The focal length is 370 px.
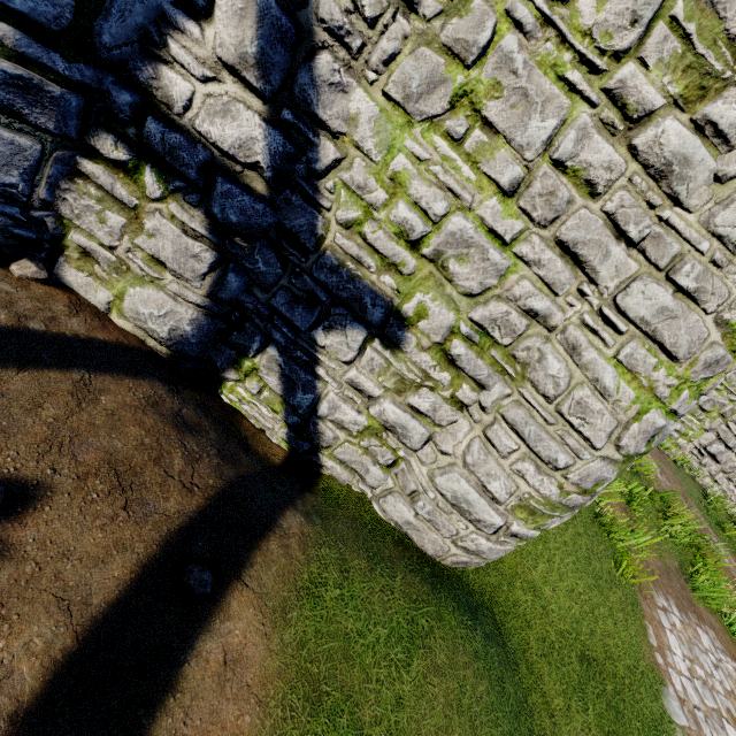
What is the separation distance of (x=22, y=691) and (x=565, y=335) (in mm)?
3910

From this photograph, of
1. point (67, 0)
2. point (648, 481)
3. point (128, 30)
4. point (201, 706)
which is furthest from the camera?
point (648, 481)

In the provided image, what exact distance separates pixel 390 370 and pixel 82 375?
8.22 feet

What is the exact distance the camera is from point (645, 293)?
2.84 meters

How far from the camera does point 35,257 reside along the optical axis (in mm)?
3236

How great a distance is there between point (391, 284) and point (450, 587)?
311 centimetres

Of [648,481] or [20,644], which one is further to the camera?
[648,481]

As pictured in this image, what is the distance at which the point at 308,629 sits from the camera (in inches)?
98.9

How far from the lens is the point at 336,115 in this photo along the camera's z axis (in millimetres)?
2852

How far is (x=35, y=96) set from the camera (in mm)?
2516

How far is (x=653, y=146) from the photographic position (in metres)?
2.68

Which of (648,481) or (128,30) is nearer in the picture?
(128,30)

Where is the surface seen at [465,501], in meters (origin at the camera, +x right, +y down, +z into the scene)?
(0.97, 1.33, 3.66)

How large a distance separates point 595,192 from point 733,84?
3.27ft

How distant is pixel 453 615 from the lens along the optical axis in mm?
3389

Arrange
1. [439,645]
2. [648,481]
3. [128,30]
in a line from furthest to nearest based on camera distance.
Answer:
[648,481]
[439,645]
[128,30]

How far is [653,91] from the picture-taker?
2.56m

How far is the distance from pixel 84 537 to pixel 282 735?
1.56m

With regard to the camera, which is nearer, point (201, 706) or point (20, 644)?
point (20, 644)

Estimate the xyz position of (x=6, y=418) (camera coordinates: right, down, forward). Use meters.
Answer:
(-2.19, 0.30, 2.23)

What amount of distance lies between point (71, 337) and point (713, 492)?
56.1 ft

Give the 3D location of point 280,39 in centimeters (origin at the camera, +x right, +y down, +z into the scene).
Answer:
(-62, -232, 260)

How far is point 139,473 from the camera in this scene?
255cm
